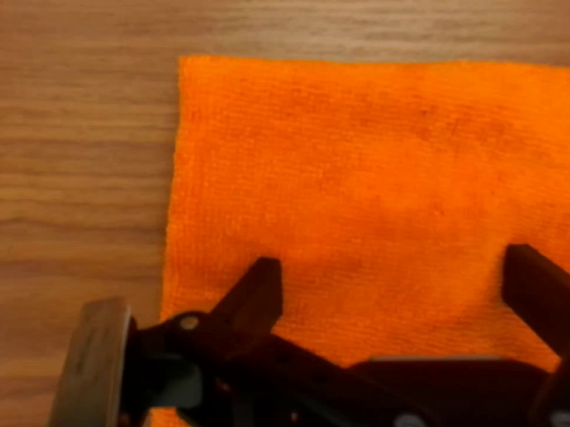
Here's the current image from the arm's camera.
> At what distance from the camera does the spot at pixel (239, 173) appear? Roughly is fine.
15 cm
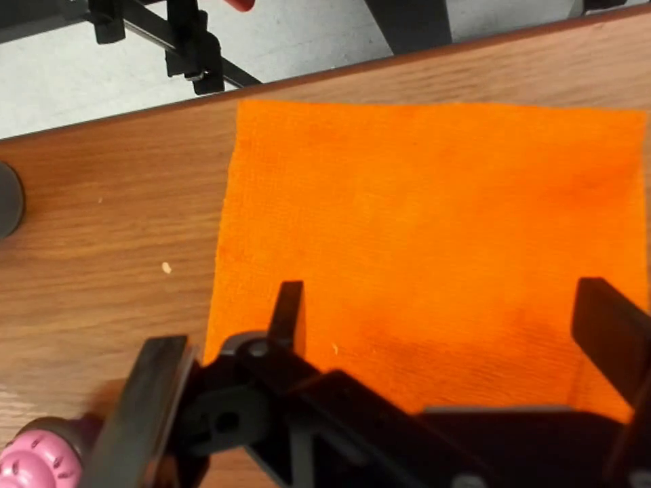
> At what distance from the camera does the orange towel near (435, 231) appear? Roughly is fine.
20 cm
